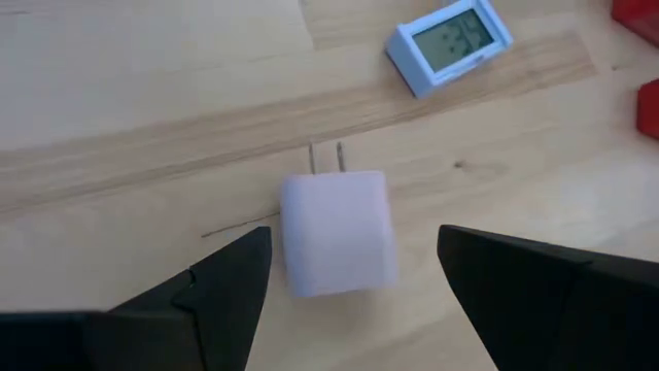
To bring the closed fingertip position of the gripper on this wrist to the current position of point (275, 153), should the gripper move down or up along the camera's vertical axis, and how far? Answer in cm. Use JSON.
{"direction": "up", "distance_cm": 3.3}

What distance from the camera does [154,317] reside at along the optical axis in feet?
0.160

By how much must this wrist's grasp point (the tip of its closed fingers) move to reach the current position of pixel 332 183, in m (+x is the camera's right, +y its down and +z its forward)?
(-0.009, -0.019, 0.017)

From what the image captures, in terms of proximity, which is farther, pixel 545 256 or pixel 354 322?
pixel 354 322

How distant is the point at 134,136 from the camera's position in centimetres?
13.9

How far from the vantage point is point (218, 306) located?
2.69 inches

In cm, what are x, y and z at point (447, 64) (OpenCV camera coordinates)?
(6.1, -6.1, 17.0)

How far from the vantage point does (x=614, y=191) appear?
0.196 m

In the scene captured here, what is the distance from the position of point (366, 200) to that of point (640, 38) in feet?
0.832

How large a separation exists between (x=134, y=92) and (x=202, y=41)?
39 mm

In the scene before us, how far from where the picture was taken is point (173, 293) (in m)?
0.064

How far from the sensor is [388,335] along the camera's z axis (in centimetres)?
14.7

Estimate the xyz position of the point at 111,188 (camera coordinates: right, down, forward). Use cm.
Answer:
(-8.6, 0.1, 13.3)

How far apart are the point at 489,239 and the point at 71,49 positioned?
175 mm

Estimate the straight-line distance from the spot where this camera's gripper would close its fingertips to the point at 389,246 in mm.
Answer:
24

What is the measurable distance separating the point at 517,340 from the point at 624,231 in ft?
0.583

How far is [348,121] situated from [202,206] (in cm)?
7.8

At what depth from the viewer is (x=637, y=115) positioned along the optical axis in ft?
0.702

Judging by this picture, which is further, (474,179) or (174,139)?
(474,179)

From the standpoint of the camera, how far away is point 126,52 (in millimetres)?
146

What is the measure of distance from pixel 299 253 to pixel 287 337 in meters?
0.042

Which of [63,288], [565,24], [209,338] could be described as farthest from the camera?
[565,24]

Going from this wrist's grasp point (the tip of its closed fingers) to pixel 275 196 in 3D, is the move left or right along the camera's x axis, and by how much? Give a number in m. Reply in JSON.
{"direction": "left", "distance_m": 0.034}

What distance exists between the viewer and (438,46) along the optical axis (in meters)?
0.170

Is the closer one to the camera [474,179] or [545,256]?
[545,256]

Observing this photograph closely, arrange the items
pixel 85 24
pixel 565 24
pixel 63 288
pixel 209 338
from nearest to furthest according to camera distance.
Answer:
pixel 209 338 < pixel 63 288 < pixel 85 24 < pixel 565 24

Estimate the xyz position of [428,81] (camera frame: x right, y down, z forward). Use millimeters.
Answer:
(50, -51, 164)
